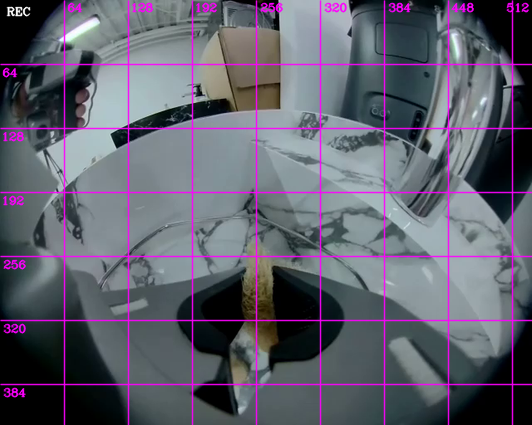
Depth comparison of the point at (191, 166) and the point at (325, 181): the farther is the point at (191, 166).
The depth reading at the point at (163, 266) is 154 millimeters.
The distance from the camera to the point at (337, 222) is 99 millimeters.
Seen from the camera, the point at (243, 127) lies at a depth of 153 millimeters.
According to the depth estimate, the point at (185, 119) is 399 millimeters from the camera.
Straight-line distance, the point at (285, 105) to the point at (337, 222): 579 millimeters.
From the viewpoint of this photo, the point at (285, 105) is 455 millimeters away.
